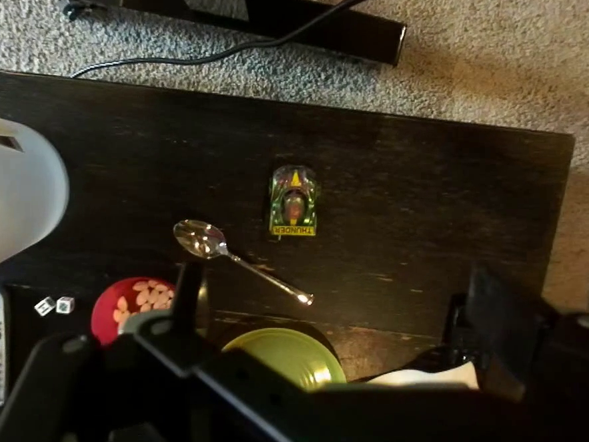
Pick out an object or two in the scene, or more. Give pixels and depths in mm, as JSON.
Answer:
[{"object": "round green plate", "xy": [284, 350], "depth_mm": 630}, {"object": "car", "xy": [294, 201], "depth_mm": 558}, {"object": "spoon", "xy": [245, 262], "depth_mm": 612}]

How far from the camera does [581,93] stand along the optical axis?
0.989 m

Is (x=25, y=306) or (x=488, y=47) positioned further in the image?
(x=488, y=47)

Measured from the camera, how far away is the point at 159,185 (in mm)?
593

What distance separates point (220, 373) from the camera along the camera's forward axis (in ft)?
0.299

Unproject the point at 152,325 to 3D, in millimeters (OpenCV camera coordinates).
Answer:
(-34, 25, 113)

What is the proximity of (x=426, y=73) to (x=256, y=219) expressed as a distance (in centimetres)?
55.6

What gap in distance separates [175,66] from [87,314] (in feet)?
1.907

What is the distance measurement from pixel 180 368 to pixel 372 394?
0.038 metres

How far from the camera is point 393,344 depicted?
2.092 feet

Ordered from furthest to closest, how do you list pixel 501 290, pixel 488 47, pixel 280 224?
pixel 488 47, pixel 280 224, pixel 501 290

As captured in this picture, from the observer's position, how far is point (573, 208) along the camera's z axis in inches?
40.37

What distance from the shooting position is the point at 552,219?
61.7 centimetres

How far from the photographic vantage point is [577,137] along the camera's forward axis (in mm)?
1003

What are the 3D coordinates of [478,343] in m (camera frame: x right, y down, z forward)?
(0.226, 0.152, 0.632)

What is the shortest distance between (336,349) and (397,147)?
0.265 m

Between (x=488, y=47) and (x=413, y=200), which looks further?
(x=488, y=47)

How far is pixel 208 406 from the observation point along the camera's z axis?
91mm
